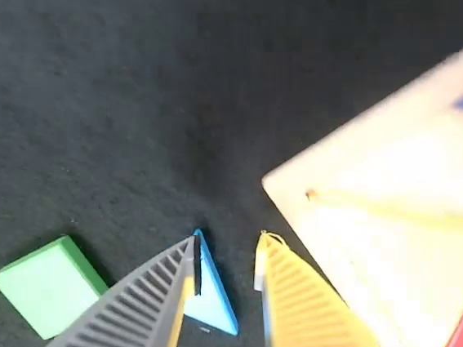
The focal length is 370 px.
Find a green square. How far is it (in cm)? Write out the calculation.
Location: (50, 285)
Opposite edges: (19, 311), (83, 255)
Apparent size = sqrt((83 - 19)**2 + (311 - 255)**2) = 85 px
Physical size ~ 3.4 cm
Distance = focal length * physical size / apparent size = 370 * 3.4 / 85 = 14.8 cm
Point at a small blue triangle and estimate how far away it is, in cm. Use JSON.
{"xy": [210, 308], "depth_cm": 14.7}
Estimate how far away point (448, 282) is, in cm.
14.0
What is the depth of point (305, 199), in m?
0.130
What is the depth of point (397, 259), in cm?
13.7
